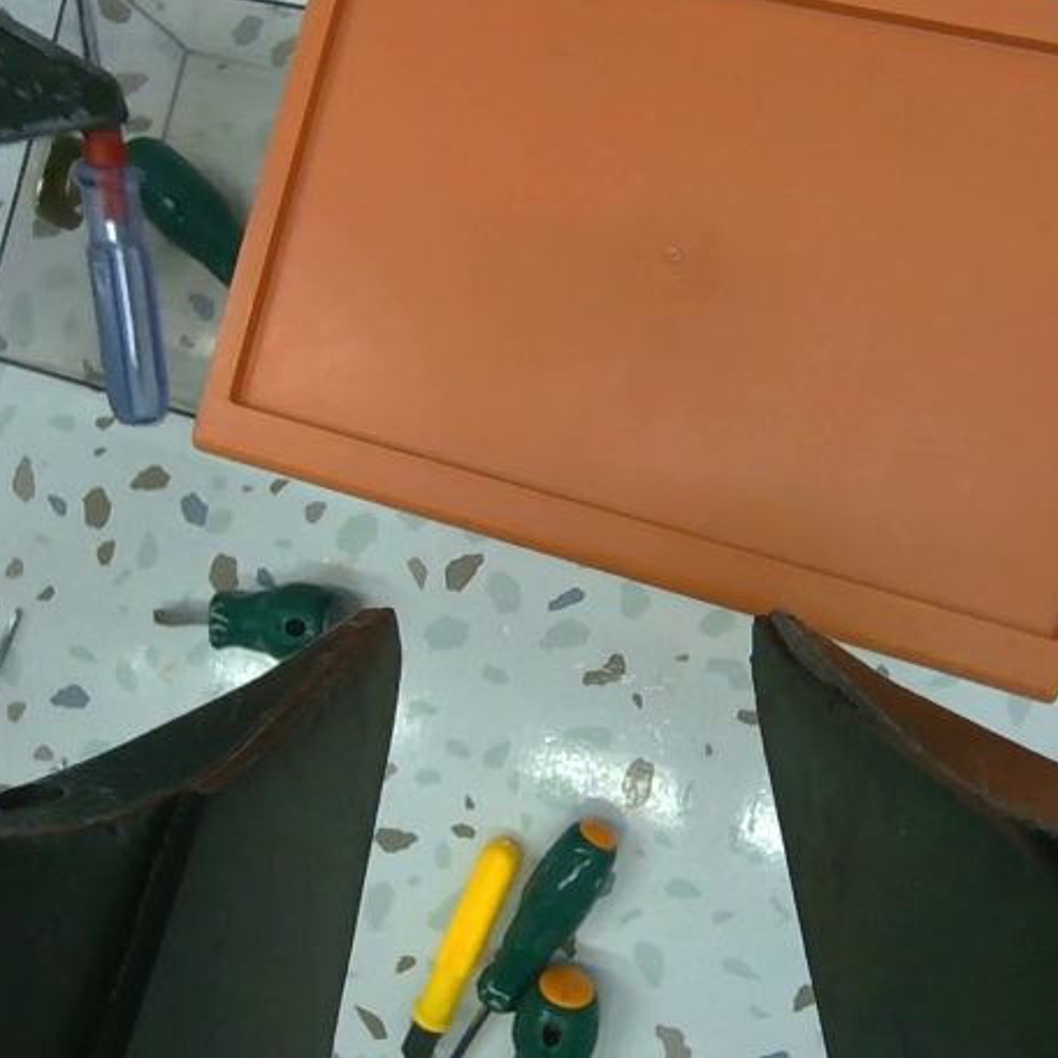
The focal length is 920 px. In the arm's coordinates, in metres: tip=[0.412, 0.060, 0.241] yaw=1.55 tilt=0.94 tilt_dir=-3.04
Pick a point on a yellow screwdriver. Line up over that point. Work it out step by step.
Yellow screwdriver: pixel (497, 866)
Spot straight below the gripper: (669, 590)
Gap right in the picture ≈ -0.071 m
Gap up in the picture ≈ -0.112 m
Picture right, in the arm's axes = (cos(yaw), sin(yaw)) = (cos(1.55), sin(1.55)) = (0.021, 1.000)
Picture up, in the arm's axes = (-sin(yaw), cos(yaw)) = (-1.000, 0.021)
Move = gap right * picture right + gap up * picture up = -0.071 * (0.021, 1.000) + (-0.112) * (-1.000, 0.021) = (0.111, -0.073) m
Goal = tip + move = (0.412, 0.060) + (0.111, -0.073) = (0.523, -0.013) m
Distance to move = sqrt(0.111^2 + (-0.073)^2) = 0.133 m
Already lined up (within 0.02 m)? 0.133 >= 0.02, so no
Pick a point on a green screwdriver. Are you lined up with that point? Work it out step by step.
Green screwdriver: pixel (569, 878)
Spot straight below the gripper: (669, 590)
Gap right in the picture ≈ -0.039 m
Gap up in the picture ≈ -0.111 m
Picture right, in the arm's axes = (cos(yaw), sin(yaw)) = (cos(1.55), sin(1.55)) = (0.021, 1.000)
Picture up, in the arm's axes = (-sin(yaw), cos(yaw)) = (-1.000, 0.021)
Move = gap right * picture right + gap up * picture up = -0.039 * (0.021, 1.000) + (-0.111) * (-1.000, 0.021) = (0.110, -0.041) m
Goal = tip + move = (0.412, 0.060) + (0.110, -0.041) = (0.522, 0.019) m
Distance to move = sqrt(0.110^2 + (-0.041)^2) = 0.117 m
Lined up (within 0.02 m)? 0.117 >= 0.02, so no
